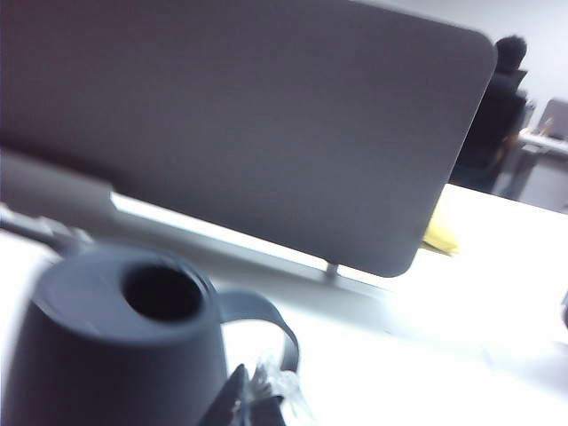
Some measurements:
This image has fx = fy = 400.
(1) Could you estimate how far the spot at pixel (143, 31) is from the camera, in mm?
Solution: 500 mm
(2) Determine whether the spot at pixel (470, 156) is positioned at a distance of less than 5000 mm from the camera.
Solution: yes
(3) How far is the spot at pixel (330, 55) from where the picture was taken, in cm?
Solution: 46.7 cm
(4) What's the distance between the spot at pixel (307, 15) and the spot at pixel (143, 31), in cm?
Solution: 20.5 cm
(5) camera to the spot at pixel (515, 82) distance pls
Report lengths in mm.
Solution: 2710 mm
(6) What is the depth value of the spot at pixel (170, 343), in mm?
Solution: 173 mm
